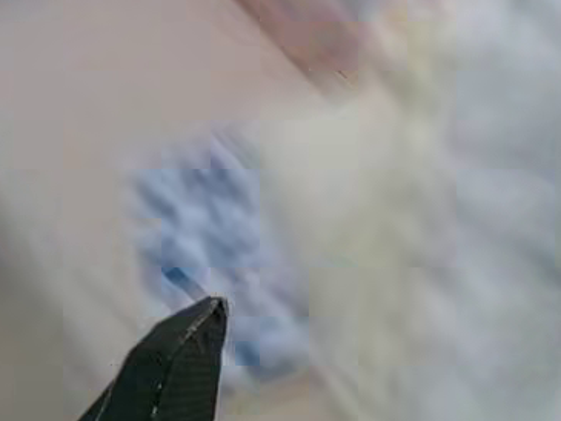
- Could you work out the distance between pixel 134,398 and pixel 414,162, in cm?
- ~28.0cm
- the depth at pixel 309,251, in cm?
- ~34.9cm
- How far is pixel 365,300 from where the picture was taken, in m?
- ~0.281m
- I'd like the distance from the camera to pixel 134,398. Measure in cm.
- ~8.2cm
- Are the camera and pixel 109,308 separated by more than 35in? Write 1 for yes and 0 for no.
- 0
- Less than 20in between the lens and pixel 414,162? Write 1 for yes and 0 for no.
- 1
